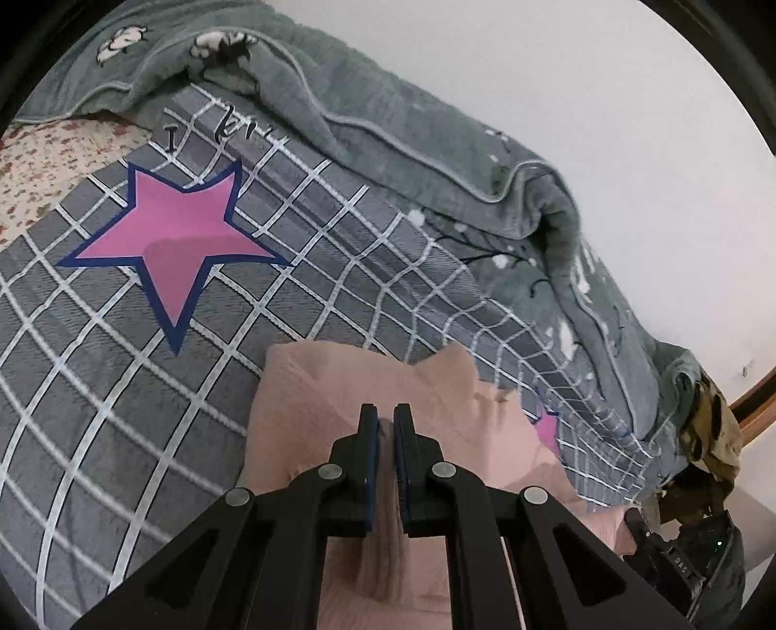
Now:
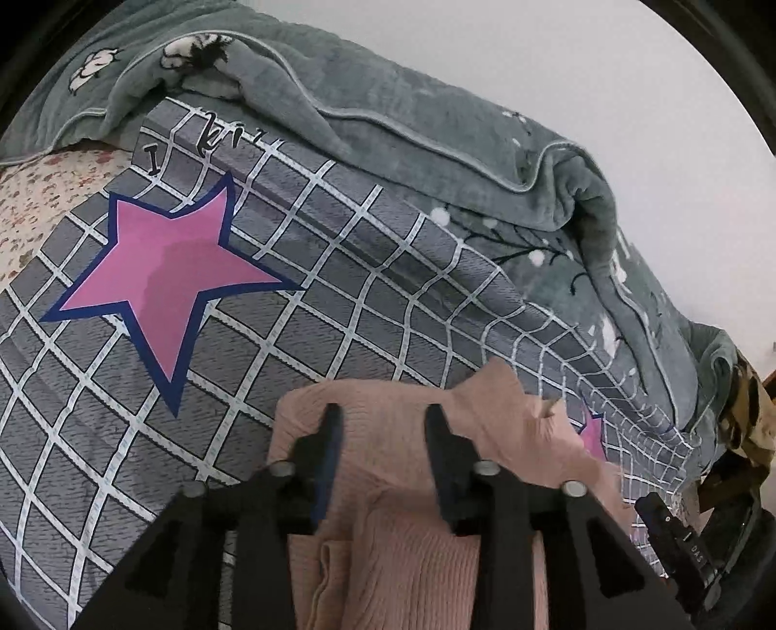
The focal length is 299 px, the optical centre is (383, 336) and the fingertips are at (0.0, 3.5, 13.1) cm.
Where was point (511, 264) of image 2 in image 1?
[476, 265]
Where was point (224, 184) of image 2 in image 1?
[233, 170]
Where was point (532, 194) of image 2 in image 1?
[501, 204]
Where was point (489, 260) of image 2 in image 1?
[456, 259]
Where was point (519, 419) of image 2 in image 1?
[475, 402]
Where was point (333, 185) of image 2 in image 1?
[328, 181]
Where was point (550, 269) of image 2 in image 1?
[512, 272]
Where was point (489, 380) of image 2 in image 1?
[447, 363]
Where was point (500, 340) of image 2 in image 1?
[462, 332]
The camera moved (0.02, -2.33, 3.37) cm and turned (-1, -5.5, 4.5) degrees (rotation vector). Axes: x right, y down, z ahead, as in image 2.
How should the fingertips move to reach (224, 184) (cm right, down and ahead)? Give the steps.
Same point in image 1: (233, 170)
Lens distortion: too large to triangulate
Estimated depth ≈ 19.0 cm
Right of the camera ≈ -12.6 cm
Down from the camera ≈ -12.1 cm
From the fingertips = (right, down, depth) - fingertips = (-12.6, -12.1, 19.0) - (0.0, 3.5, 13.1) = (-12.6, -15.6, 5.9) cm
Between the fingers? no
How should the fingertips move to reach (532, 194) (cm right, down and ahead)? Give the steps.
Same point in image 1: (501, 204)
Lens distortion: too large to triangulate
Estimated depth ≈ 25.5 cm
Right of the camera ≈ 15.4 cm
Down from the camera ≈ -14.8 cm
From the fingertips = (right, down, depth) - fingertips = (15.4, -14.8, 25.5) - (0.0, 3.5, 13.1) = (15.4, -18.3, 12.4) cm
Between the fingers? no
